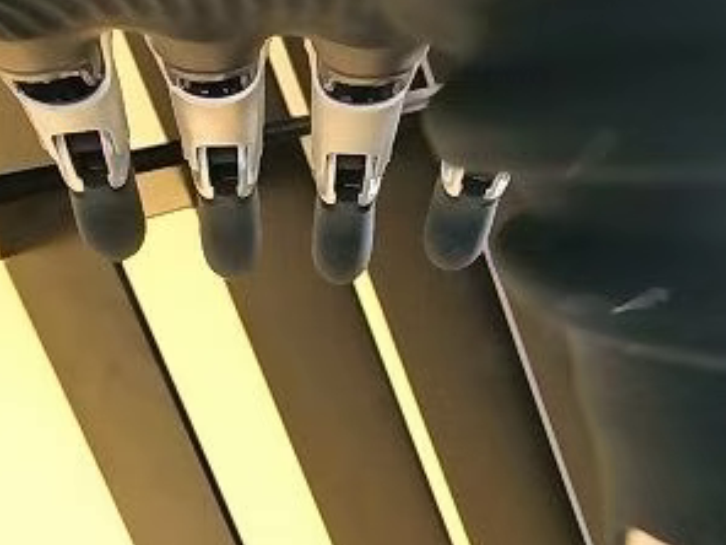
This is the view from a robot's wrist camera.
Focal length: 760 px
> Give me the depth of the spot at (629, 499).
0.071 m
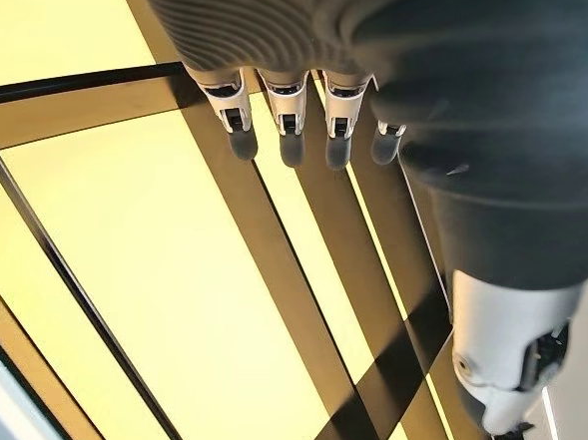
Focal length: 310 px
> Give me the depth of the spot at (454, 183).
0.060 m
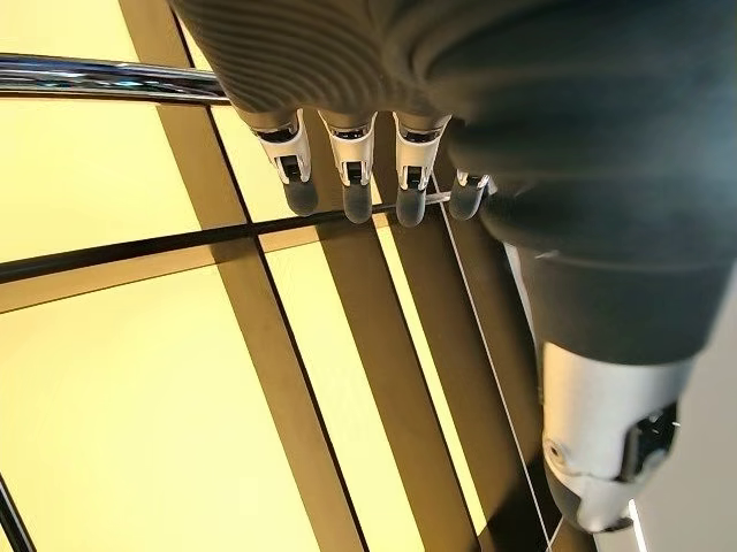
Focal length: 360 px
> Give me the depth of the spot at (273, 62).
0.070 m
